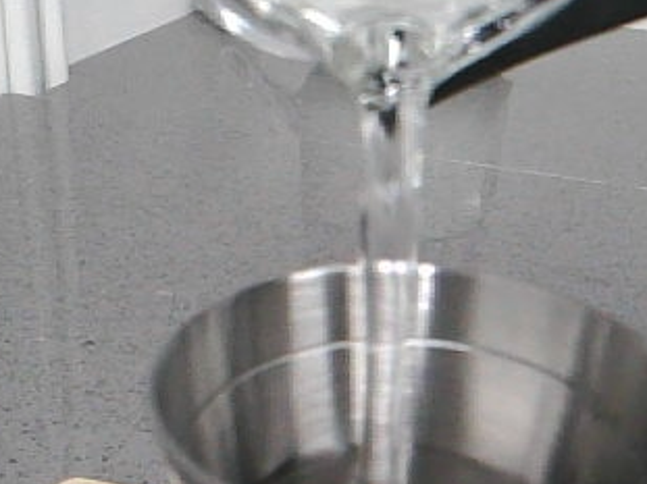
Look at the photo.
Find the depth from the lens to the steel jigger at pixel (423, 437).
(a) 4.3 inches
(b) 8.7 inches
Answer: a
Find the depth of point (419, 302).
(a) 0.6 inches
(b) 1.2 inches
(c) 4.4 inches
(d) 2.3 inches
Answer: c
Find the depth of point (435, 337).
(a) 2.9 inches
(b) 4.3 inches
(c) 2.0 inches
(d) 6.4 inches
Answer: b
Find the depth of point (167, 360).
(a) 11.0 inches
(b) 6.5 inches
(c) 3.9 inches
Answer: c
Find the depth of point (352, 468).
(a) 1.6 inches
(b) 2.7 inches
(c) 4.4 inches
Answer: c
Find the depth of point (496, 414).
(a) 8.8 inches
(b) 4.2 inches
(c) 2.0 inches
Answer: b
